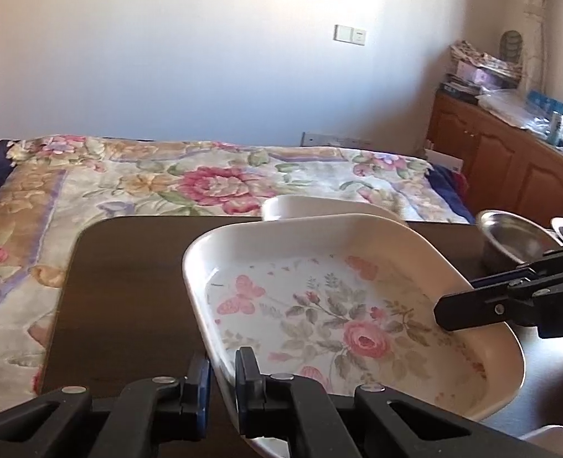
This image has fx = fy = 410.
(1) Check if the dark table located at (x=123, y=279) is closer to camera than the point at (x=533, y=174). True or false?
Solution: true
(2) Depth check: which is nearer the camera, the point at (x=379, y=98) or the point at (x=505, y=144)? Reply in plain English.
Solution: Closer: the point at (x=505, y=144)
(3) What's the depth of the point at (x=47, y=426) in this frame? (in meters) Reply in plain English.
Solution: 0.07 meters, roughly.
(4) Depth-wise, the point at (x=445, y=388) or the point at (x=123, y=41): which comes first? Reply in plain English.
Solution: The nearer one is the point at (x=445, y=388).
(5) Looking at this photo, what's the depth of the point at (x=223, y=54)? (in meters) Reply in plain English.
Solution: It's roughly 1.86 meters from the lens.
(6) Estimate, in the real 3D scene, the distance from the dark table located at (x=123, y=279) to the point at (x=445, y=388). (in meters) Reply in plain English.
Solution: That's roughly 0.24 meters.
